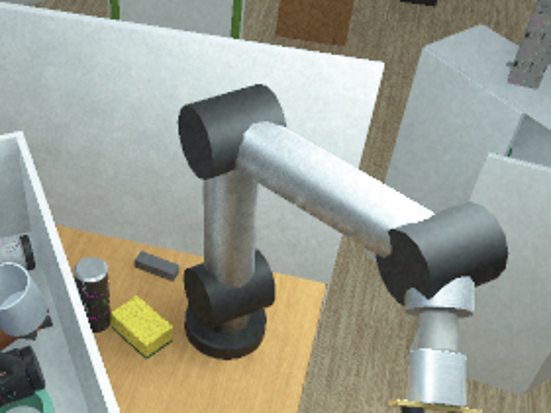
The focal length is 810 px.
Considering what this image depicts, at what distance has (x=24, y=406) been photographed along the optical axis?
1.176 m

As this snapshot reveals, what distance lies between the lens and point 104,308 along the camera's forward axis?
1267mm

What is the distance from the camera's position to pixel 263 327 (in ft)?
4.288

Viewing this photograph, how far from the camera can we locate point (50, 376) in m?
1.221

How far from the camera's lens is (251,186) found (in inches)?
44.32

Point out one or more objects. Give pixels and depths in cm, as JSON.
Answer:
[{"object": "mug", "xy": [4, 292], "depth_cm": 121.3}, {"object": "can", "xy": [95, 292], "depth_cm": 122.8}]

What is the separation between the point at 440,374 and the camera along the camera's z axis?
94.8cm
